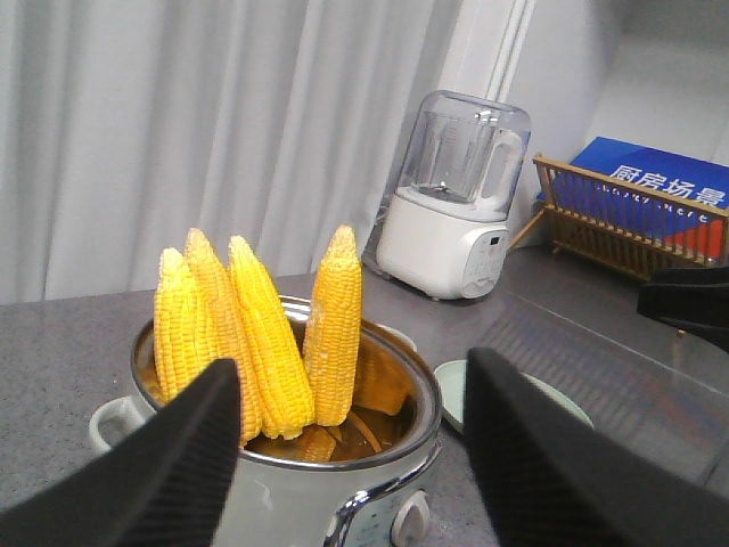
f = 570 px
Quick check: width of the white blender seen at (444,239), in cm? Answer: 21.0
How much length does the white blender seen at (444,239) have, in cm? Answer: 35.5
